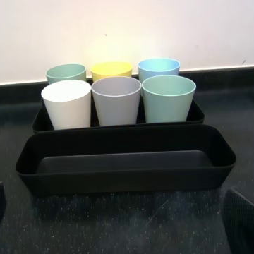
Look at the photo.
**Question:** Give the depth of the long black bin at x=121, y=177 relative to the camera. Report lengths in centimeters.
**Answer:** 26.5

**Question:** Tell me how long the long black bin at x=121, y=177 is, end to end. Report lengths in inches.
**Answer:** 10.3

